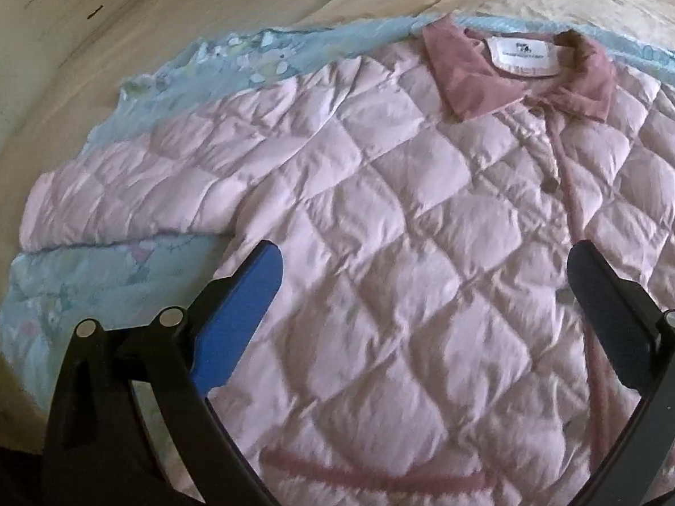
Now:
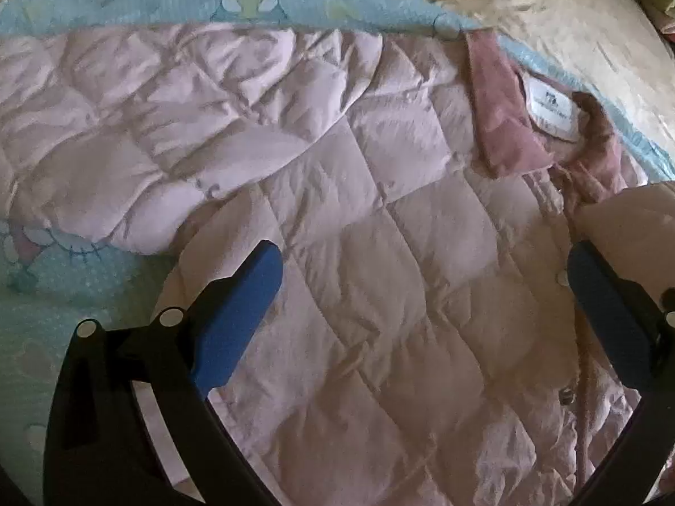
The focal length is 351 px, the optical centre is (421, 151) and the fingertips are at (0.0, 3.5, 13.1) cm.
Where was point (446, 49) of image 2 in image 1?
[412, 44]
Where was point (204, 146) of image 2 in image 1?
[243, 157]
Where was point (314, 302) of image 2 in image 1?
[314, 230]
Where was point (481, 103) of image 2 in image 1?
[441, 71]
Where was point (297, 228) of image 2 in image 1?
[303, 189]
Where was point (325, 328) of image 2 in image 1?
[322, 246]
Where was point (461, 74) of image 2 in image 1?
[423, 58]
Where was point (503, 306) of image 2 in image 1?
[474, 215]
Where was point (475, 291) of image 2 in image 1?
[447, 207]
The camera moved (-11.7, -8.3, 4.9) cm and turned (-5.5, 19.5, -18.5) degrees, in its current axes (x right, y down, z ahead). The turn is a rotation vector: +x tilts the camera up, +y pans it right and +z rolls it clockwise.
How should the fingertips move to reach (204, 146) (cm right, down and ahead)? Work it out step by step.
Match in image 1: (243, 157)
Lens distortion: large, but it has little effect on this depth
With the camera's turn undone = (243, 157) rotated by (5.5, -19.5, 18.5) degrees = (68, 23)
Parallax in x = 68 − 204 = -136 px
Pixels from centre = 68 − 421 = -353 px
Depth = (focal length × move right − pixels from centre × move ahead) ÷ parallax = (351 × (-11.7) − (-353) × 4.9) ÷ (-136) = (-4106.7 − (-1729.7)) ÷ (-136) = -2377 ÷ (-136) = 17.5 cm
Right of the camera ≈ -12.6 cm
Down from the camera ≈ -0.3 cm
From the fingertips = (right, down, depth) − fingertips = (-12.6, -0.3, 17.5) − (0.0, 3.5, 13.1) = (-12.6, -3.8, 4.4) cm
Would closing now pinch that exact spot? no
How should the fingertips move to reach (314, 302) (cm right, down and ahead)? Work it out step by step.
Match in image 1: (314, 230)
Lens distortion: large, but it has little effect on this depth
With the camera's turn undone = (314, 230) rotated by (5.5, -19.5, 18.5) degrees = (147, 141)
Parallax in x = 147 − 314 = -167 px
Pixels from centre = 147 − 421 = -274 px
Depth = (focal length × move right − pixels from centre × move ahead) ÷ parallax = (351 × (-11.7) − (-274) × 4.9) ÷ (-167) = (-4106.7 − (-1342.6)) ÷ (-167) = -2764.1 ÷ (-167) = 16.6 cm
Right of the camera ≈ -5.6 cm
Down from the camera ≈ 7.9 cm
From the fingertips = (right, down, depth) − fingertips = (-5.6, 7.9, 16.6) − (0.0, 3.5, 13.1) = (-5.6, 4.4, 3.5) cm
Would closing now pinch that exact spot? no
